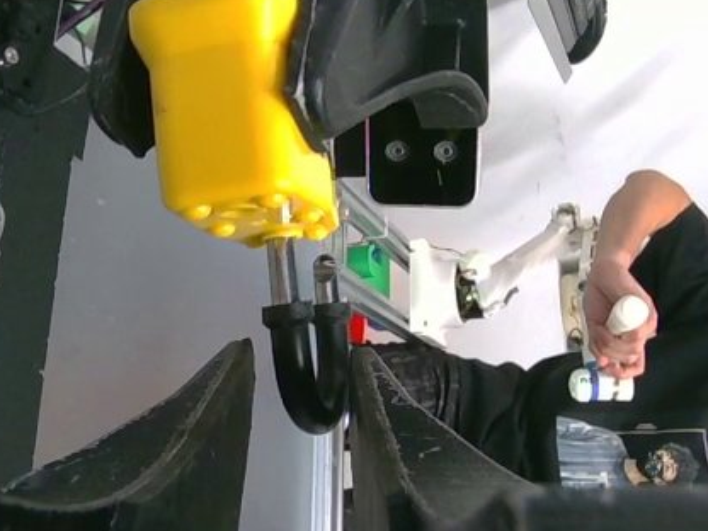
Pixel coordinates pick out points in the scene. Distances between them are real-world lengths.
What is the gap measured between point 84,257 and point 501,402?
76.5cm

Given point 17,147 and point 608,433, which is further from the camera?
point 608,433

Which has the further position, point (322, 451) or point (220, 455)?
point (322, 451)

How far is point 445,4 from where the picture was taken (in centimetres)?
17.4

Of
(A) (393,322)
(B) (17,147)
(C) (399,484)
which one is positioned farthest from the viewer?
(A) (393,322)

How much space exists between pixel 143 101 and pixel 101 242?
0.37 metres

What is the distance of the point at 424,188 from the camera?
0.25 metres

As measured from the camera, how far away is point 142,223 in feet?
1.65

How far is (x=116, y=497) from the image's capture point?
0.06 meters

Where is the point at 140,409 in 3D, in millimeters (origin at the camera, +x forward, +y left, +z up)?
(478, 156, -105)

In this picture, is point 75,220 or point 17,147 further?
point 75,220

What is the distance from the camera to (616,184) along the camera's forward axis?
1710 mm

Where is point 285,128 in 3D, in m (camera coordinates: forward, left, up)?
(0.102, 0.011, 0.021)

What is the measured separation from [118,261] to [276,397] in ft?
0.83

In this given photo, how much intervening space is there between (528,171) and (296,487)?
1159 mm

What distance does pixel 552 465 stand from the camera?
977mm

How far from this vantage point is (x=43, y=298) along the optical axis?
0.41 m

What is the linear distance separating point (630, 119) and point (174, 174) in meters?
1.52

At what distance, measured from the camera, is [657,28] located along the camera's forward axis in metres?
1.21

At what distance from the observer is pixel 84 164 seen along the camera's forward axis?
454 mm

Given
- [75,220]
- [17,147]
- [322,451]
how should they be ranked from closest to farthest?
[17,147], [75,220], [322,451]

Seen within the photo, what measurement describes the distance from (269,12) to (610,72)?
1.36m

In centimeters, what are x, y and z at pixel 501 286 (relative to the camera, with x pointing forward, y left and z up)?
(108.2, -23.6, -3.5)
